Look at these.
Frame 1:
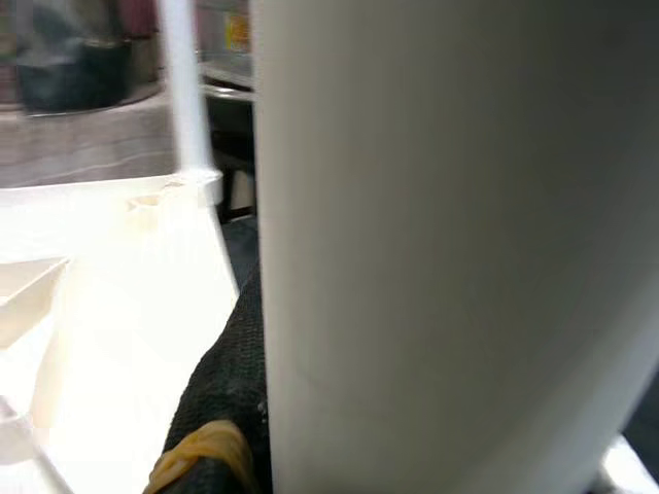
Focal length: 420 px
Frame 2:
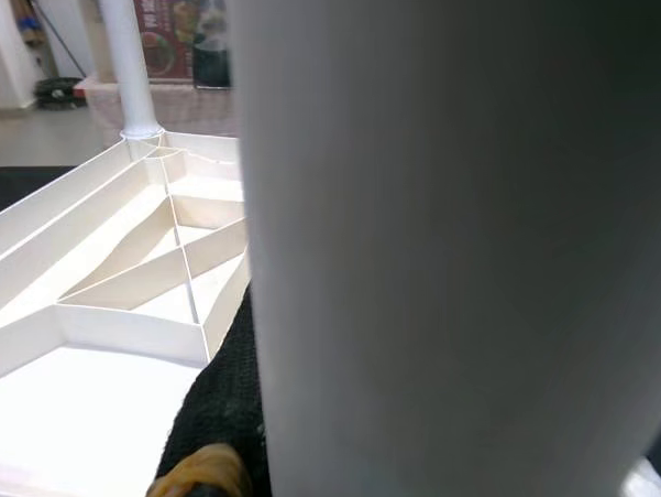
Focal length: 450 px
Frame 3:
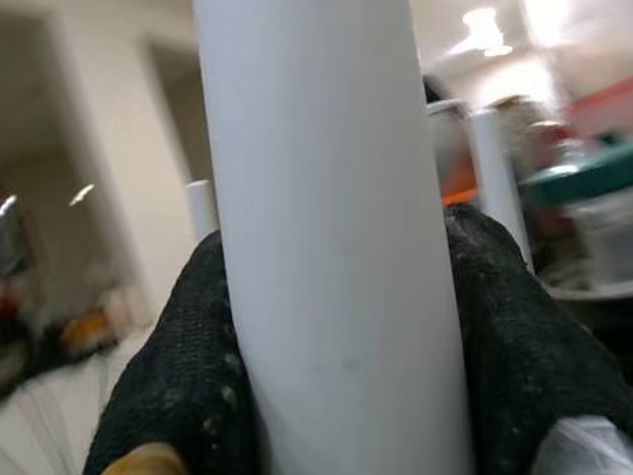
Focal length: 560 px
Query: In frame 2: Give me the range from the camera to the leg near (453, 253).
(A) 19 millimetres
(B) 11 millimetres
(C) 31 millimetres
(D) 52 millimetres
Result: D
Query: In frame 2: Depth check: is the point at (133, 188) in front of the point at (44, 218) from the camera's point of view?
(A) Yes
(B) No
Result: B
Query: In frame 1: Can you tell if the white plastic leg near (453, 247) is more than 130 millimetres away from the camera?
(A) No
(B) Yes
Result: A
